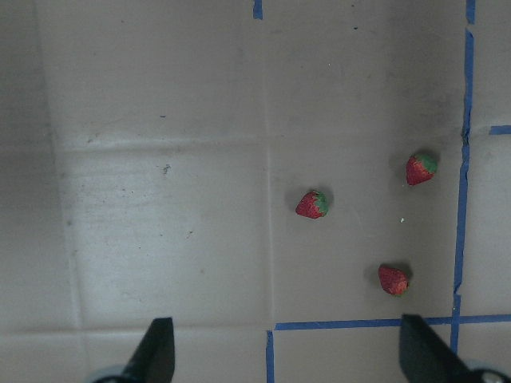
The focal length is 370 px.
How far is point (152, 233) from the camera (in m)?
0.454
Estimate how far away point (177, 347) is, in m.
0.480
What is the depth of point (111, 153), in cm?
43.7
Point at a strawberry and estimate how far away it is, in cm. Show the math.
Location: (313, 207)
Edge pixels: (309, 217), (317, 191)
Apparent size = sqrt((317 - 309)^2 + (217 - 191)^2) = 27 px
Actual size ≈ 3.0 cm
Depth = focal length * actual size / apparent size = 370 * 3.0 / 27 = 41.1 cm
